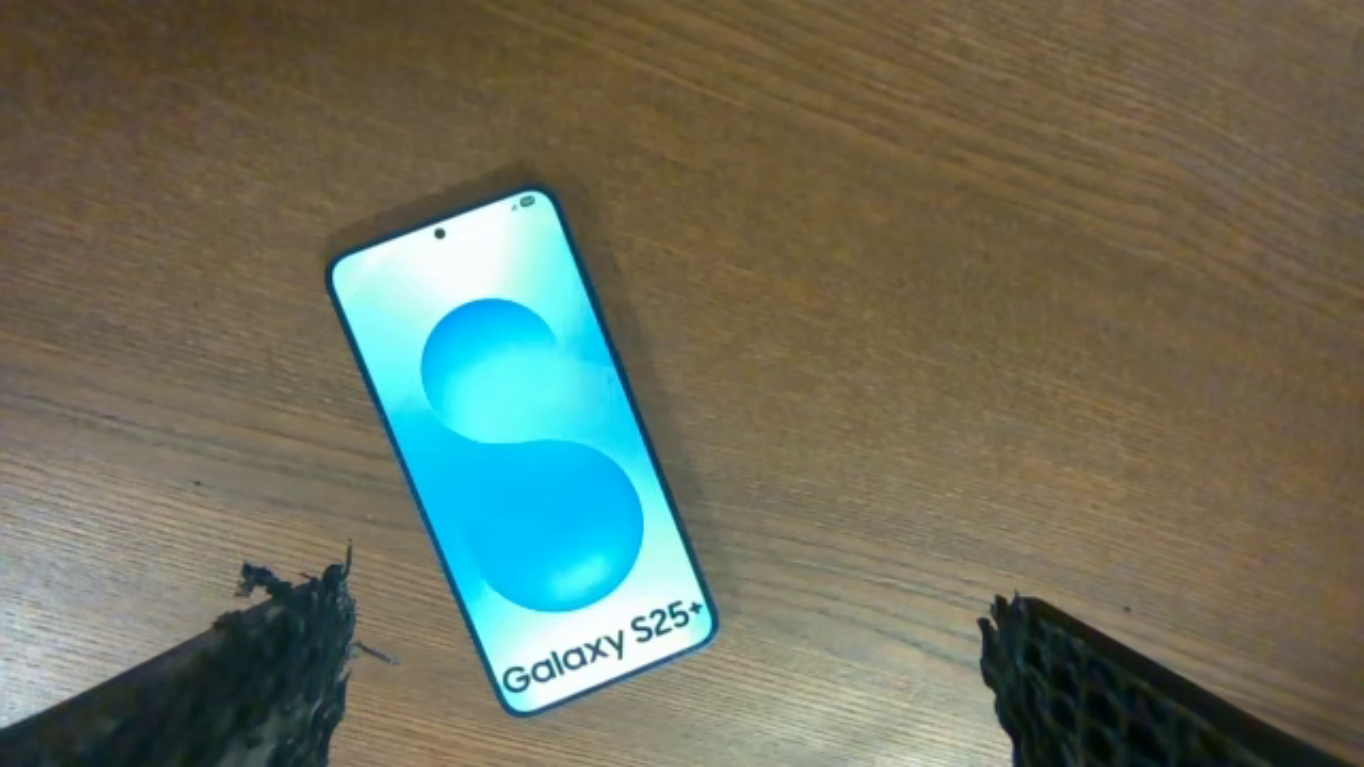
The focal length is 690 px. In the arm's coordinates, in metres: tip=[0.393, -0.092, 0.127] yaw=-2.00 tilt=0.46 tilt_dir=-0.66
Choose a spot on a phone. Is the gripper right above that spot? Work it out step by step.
Phone: at (461, 297)
Going straight down, the gripper lands at: (633, 486)
Gap right in the picture ≈ -0.055 m
Gap up in the picture ≈ 0.060 m
Picture right, in the arm's axes = (cos(yaw), sin(yaw)) = (cos(-2.00), sin(-2.00)) = (-0.416, -0.909)
Picture up, in the arm's axes = (-sin(yaw), cos(yaw)) = (0.909, -0.416)
Move = gap right × picture right + gap up × picture up = -0.055 × (-0.416, -0.909) + 0.060 × (0.909, -0.416) = (0.077, 0.025) m
Target = tip + move = (0.393, -0.092) + (0.077, 0.025) = (0.470, -0.067) m
Length of the move = √(0.077² + 0.025²) = 0.081 m
Lined up (within 0.02 m)? 0.081 ≥ 0.02, so no
